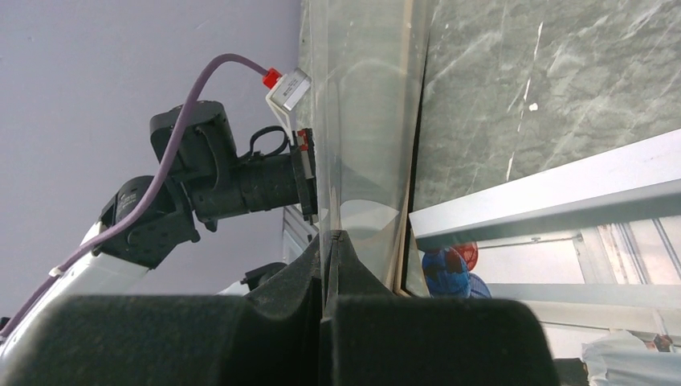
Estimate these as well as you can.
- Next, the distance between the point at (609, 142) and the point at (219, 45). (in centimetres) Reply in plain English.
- Roughly 62.1 cm.
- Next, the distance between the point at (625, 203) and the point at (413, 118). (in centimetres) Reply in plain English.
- Roughly 23.0 cm.
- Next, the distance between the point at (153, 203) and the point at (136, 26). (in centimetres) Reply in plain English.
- Roughly 41.5 cm.
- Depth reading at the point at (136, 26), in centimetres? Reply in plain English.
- I'd estimate 57.1 cm.
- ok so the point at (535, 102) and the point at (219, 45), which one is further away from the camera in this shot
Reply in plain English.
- The point at (219, 45) is farther.
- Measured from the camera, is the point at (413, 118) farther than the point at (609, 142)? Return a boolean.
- true
